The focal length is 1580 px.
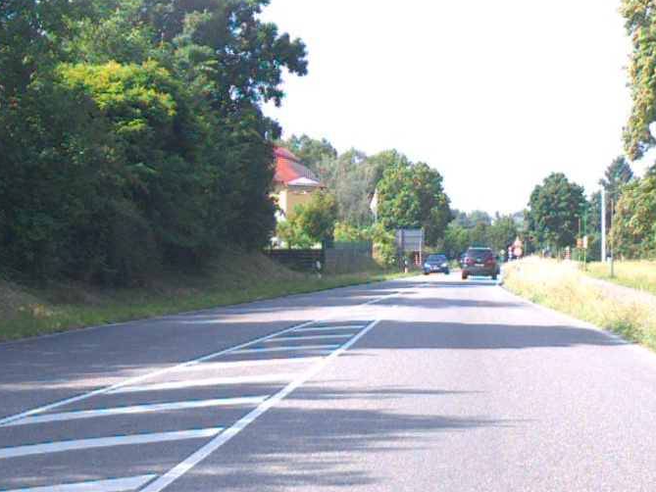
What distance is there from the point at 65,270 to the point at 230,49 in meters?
22.9

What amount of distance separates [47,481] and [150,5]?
5704 centimetres

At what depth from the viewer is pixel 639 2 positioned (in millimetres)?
69865

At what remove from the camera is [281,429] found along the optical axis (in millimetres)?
13884

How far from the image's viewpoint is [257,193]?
69.9m

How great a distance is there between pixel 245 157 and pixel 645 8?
19.7 m

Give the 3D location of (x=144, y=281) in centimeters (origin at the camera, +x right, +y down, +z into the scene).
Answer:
(-574, 107, 5034)

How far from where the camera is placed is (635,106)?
2871 inches

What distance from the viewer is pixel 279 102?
6737 cm

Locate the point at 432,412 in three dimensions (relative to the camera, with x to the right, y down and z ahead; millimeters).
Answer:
(1022, 1536, 15340)

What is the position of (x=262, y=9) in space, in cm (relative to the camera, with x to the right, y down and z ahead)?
(-281, -972, 6846)

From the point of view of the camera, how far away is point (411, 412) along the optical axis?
15.4 metres

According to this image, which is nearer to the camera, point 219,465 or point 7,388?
point 219,465

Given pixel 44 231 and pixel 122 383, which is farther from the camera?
pixel 44 231

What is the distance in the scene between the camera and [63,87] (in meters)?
50.2

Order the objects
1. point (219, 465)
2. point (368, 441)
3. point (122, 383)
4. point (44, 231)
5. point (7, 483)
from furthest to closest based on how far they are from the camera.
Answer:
point (44, 231)
point (122, 383)
point (368, 441)
point (219, 465)
point (7, 483)

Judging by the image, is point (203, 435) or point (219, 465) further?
point (203, 435)

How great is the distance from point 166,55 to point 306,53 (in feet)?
32.8

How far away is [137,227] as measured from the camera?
160 feet

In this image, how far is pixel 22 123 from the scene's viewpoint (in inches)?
1650

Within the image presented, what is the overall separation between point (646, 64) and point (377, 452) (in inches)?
2300

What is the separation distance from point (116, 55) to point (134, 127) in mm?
11379

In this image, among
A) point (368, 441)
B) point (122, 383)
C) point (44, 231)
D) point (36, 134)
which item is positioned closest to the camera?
point (368, 441)
